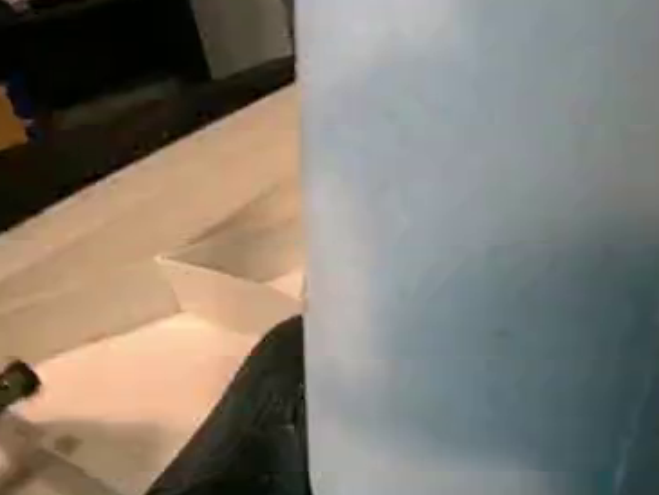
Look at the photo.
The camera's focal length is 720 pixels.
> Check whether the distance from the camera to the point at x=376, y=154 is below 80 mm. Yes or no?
yes
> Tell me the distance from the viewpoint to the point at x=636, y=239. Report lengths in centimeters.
The camera is 4.7 cm from the point at x=636, y=239.
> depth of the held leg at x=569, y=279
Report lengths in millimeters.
About 48 mm from the camera.
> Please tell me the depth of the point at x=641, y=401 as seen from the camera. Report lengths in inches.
Estimated at 2.0 in.
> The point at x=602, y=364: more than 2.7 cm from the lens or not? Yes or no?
yes
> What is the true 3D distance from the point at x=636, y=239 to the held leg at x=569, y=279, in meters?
Close to 0.005 m.
